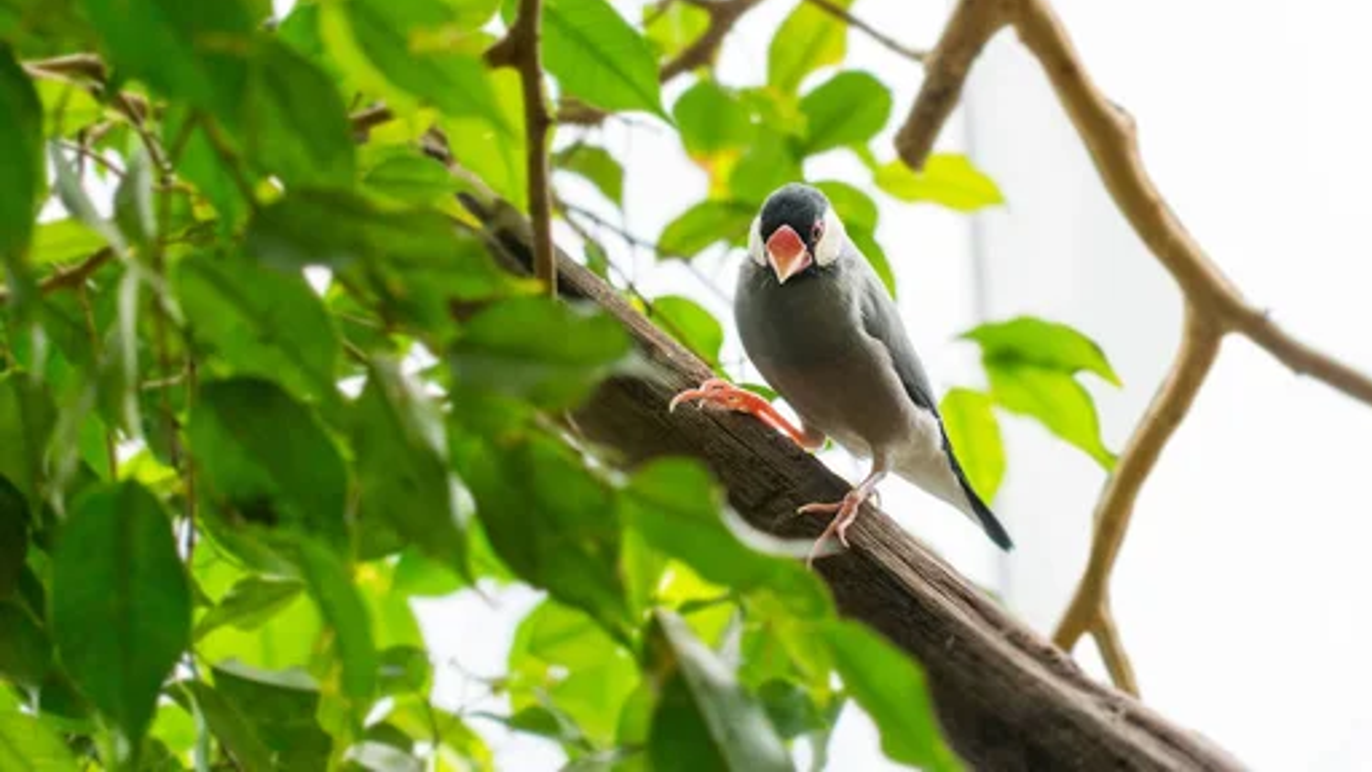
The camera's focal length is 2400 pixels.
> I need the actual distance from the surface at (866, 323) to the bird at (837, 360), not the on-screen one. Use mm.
17 mm.
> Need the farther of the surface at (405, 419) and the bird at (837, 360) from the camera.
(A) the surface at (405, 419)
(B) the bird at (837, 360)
(B)
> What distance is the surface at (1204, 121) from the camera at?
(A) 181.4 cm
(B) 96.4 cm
(B)
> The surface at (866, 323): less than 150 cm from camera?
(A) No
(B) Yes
(B)
